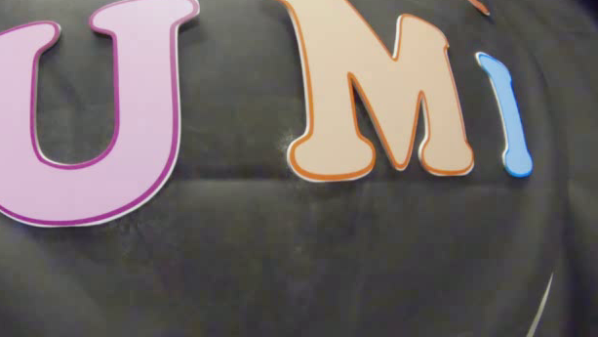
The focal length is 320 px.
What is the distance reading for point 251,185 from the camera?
12.86 inches

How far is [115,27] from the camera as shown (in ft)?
0.94

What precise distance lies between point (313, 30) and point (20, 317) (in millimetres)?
536

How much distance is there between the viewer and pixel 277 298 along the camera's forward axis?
1.083 feet

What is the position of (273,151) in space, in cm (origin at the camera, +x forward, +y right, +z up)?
(33.5, -2.6, 2.0)

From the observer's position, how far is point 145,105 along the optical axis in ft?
0.97

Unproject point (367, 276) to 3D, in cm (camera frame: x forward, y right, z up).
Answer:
(36.8, 9.0, -14.5)

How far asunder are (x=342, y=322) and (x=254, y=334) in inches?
4.52

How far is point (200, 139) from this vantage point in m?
0.31

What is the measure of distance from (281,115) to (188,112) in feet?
0.32

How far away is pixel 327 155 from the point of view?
1.140ft

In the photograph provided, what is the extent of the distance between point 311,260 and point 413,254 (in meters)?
0.15

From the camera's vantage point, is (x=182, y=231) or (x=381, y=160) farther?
(x=381, y=160)

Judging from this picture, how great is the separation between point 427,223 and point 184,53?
37.5 centimetres

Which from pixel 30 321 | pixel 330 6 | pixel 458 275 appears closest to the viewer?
pixel 30 321

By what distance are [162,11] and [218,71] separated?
0.362ft

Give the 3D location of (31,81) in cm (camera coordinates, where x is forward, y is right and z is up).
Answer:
(26.2, -28.6, 13.8)

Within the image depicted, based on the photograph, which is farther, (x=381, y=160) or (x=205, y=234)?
(x=381, y=160)

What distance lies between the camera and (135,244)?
28.7 cm

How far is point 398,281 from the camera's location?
38.4 cm

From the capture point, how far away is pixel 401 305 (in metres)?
0.39

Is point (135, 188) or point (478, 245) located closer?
point (135, 188)

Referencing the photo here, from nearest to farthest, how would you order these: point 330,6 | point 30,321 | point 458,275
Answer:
1. point 30,321
2. point 330,6
3. point 458,275
